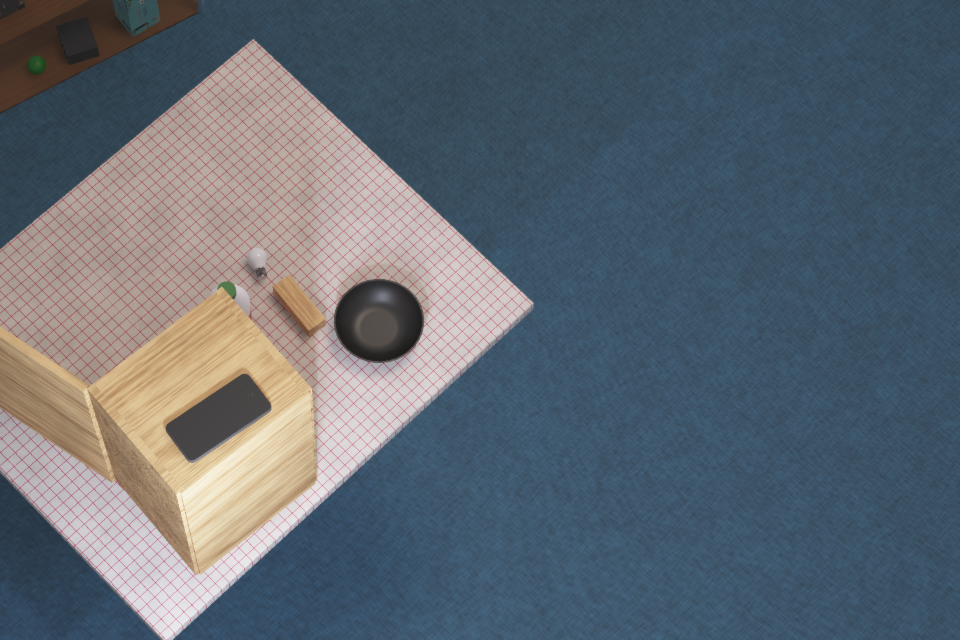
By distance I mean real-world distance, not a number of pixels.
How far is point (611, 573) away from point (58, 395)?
1540 mm

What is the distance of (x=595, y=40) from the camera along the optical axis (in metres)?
5.210

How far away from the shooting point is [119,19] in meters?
5.167

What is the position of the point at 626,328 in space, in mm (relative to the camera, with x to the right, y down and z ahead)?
(301, 17, 4967)

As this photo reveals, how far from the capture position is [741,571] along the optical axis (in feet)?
15.705

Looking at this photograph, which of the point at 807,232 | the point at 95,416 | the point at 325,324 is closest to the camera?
the point at 95,416

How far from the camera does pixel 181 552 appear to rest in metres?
3.774

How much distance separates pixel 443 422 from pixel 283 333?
0.958 metres

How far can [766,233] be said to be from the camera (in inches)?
199.20

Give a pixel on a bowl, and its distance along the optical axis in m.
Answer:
[378, 320], 3.979 m

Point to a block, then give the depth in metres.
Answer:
(299,305), 3.954 metres

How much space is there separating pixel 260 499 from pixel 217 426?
0.305 metres

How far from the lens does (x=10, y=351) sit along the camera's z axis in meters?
3.523

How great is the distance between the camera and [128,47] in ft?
16.894

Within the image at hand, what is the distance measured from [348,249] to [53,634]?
1.149m

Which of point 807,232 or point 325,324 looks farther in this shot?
point 807,232

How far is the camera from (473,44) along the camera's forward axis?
5193 millimetres

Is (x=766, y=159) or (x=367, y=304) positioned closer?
(x=367, y=304)

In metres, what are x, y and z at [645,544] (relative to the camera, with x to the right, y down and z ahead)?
(0.329, 0.446, 4.799)
